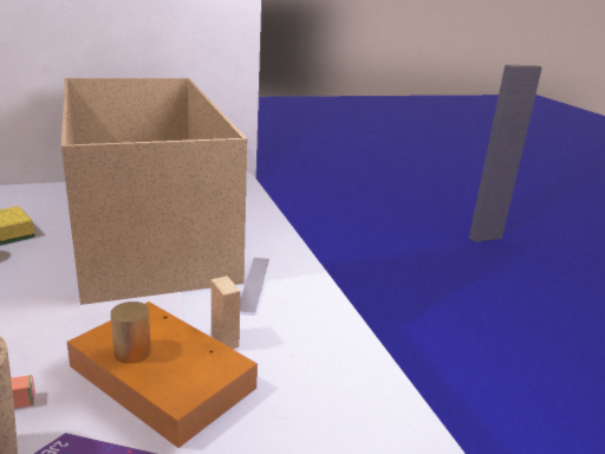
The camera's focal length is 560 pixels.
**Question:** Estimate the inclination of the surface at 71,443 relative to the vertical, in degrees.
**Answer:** 68 degrees

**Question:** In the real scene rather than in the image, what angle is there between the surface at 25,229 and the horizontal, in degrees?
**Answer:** 89 degrees

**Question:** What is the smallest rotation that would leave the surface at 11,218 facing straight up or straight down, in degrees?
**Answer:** 2 degrees

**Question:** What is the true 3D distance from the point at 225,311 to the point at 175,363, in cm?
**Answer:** 7.9cm

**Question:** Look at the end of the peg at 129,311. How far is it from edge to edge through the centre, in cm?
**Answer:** 3.5cm

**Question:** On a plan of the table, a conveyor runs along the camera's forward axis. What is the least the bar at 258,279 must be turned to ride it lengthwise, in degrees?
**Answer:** 2 degrees

